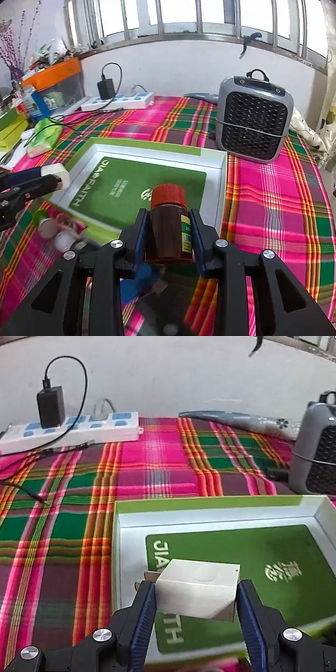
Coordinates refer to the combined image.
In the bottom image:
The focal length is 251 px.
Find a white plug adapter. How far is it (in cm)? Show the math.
Location: (199, 589)
Edges: (155, 584), (236, 593)
Size in pixels = √((236 − 155)² + (593 − 584)²) = 81 px
True size ≈ 3.9 cm
Distance = focal length × true size / size in pixels = 251 × 3.9 / 81 = 12.1 cm
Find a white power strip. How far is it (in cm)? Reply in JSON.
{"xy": [69, 434], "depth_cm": 34.6}
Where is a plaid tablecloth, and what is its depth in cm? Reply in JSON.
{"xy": [33, 571], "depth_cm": 19.4}
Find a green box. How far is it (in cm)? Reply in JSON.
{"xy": [219, 504], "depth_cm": 24.7}
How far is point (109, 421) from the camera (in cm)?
37.7
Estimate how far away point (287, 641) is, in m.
0.073
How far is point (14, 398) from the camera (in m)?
0.421
